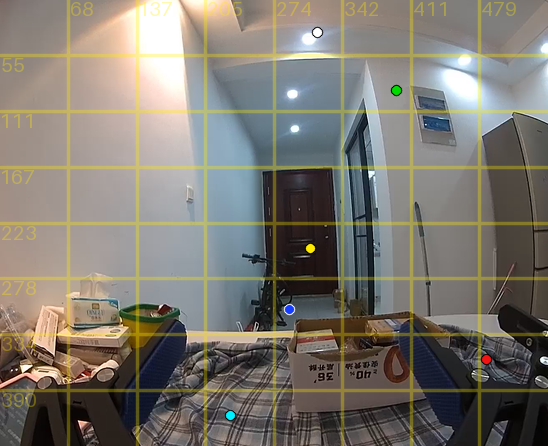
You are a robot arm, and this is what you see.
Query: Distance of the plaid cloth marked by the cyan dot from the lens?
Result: 0.9 ft
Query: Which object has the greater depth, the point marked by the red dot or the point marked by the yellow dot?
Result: The point marked by the yellow dot
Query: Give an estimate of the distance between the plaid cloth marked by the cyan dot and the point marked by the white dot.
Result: 6.9 ft
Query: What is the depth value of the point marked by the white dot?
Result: 4.9 ft
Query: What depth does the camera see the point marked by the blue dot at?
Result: 11.2 ft
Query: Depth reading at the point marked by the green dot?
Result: 5.3 ft
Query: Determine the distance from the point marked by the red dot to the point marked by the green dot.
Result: 6.4 ft
